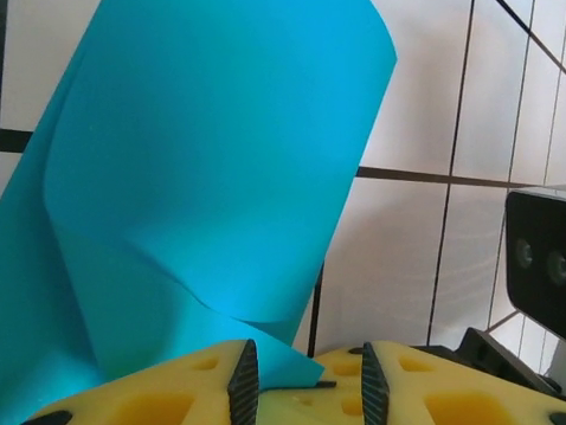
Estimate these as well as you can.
fingertips to the teal-blue paper near 161,226 ... left by 3.4 cm / up by 1.7 cm / forward by 2.4 cm
